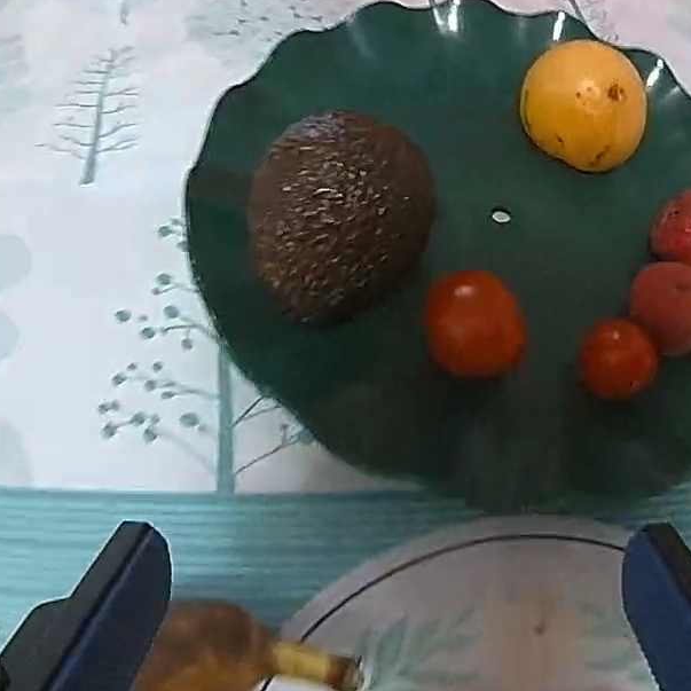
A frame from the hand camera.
Suppose the picture is drawn on a screen starting at its top row. Which shows up first, the banana seen at (210, 664) or the yellow fruit seen at (585, 104)?
Answer:
the yellow fruit
If I put my fingers on the right side of the yellow fruit seen at (585, 104), from the camera's view, are they between the yellow fruit seen at (585, 104) and the banana seen at (210, 664)?
Answer:
no
If you reflected this image in a mirror held along its side edge, would the reflection show the banana seen at (210, 664) to the right or left of the yellow fruit seen at (585, 104)?
Answer:
right
Suppose you list the objects from nearest to farthest relative to the camera. Is the yellow fruit seen at (585, 104) listed later than the banana seen at (210, 664)?
Answer:
yes
